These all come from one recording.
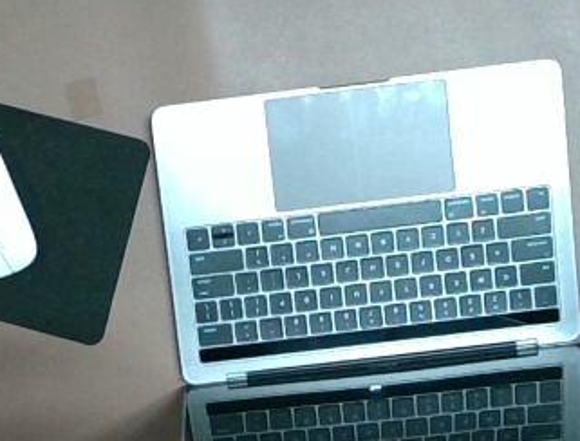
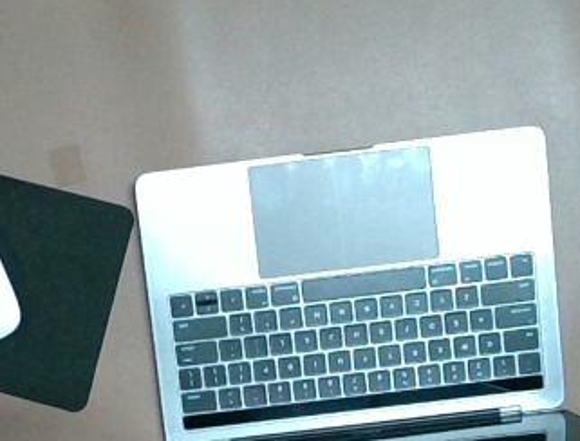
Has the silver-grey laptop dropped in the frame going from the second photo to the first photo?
no
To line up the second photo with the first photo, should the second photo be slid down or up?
up
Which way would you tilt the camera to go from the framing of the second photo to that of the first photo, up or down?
down
